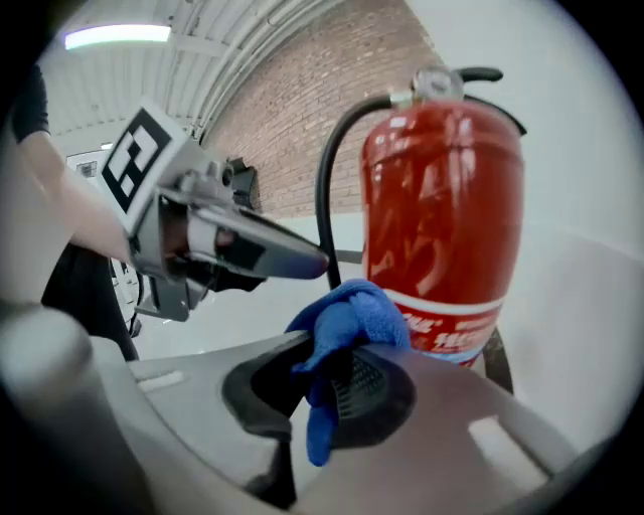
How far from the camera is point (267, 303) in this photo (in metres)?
0.65

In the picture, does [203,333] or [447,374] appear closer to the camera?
[447,374]

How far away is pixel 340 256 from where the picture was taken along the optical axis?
1.10m

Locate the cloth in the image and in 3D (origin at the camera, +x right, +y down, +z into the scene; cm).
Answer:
(346, 323), at (1.4, 4.1, 9.0)

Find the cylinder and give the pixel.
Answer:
[443,221]

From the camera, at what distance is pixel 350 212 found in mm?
1017

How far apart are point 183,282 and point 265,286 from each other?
766 millimetres

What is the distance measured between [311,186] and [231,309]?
3.324ft

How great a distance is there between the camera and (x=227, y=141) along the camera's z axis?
1.77 metres

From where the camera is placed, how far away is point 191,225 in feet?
0.25

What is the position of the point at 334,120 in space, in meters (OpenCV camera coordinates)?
(0.070, -0.966, 0.847)

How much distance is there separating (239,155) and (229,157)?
1.256 feet

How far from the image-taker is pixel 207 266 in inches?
4.33

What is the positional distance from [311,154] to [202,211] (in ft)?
4.09

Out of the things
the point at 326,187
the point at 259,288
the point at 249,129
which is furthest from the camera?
the point at 249,129

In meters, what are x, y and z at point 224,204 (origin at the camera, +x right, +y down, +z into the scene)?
(-0.077, -0.042, 0.102)

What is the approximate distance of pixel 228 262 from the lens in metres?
0.09

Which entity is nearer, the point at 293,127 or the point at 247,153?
the point at 293,127

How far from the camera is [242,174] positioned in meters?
1.47
